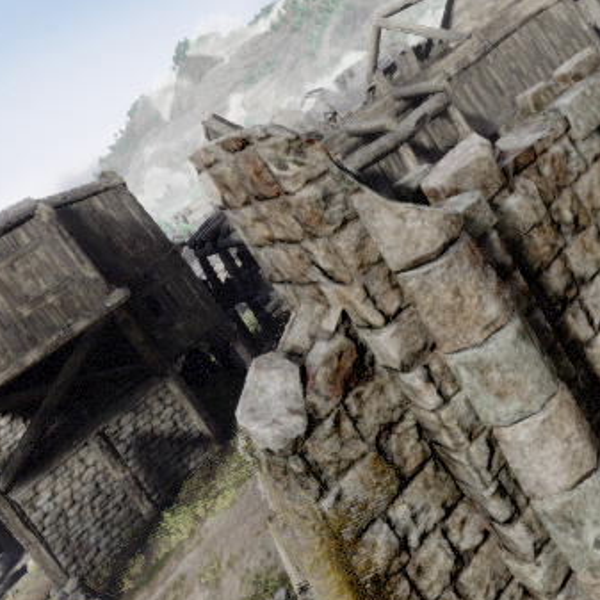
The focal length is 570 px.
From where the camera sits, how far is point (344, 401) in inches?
157

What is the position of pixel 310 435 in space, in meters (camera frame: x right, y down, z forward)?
(0.08, 0.85, 3.88)

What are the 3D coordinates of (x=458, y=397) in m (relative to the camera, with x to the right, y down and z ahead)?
(1.11, 0.66, 4.03)

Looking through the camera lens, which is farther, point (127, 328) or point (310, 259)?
point (127, 328)

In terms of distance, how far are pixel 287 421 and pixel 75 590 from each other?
12674mm

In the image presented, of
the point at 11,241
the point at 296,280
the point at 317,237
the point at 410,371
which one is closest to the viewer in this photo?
the point at 317,237

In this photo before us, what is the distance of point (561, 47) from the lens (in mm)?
21245

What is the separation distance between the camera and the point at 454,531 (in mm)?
4423

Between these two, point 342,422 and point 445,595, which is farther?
point 445,595

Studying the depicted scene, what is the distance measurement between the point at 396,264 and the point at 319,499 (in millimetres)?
1609

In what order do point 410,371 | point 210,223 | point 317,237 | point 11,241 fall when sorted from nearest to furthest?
point 317,237, point 410,371, point 11,241, point 210,223

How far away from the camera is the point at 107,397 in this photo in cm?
1651

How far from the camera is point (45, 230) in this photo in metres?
13.8

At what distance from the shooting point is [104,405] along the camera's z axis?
649 inches

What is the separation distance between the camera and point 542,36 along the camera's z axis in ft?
68.2

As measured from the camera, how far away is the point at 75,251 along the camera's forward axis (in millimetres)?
14032

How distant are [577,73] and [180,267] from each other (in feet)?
43.6

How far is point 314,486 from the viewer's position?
3.90m

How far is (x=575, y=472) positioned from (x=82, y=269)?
12.5m

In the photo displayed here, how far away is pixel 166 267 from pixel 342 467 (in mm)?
14023

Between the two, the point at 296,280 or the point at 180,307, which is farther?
the point at 180,307

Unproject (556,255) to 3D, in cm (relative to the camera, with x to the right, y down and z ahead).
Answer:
(227, -41, 492)

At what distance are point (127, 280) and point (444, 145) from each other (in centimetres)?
1146
